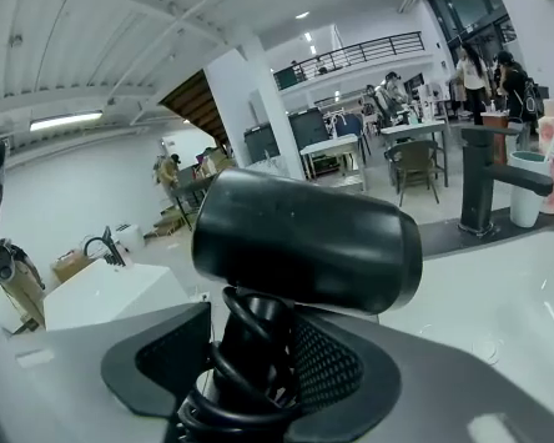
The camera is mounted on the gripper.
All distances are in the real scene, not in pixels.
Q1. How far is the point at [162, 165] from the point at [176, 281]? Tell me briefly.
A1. It comes to 4.29 m.

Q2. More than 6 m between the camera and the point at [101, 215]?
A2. no

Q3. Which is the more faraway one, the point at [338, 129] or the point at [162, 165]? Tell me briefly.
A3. My answer is the point at [162, 165].

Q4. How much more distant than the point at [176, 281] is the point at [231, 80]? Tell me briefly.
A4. Around 2.14 m deeper.

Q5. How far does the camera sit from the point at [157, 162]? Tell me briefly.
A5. Depth: 4.34 m.

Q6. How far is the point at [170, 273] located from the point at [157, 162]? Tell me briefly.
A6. I get 4.65 m.

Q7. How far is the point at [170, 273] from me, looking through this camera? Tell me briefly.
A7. Roughly 0.96 m from the viewpoint.

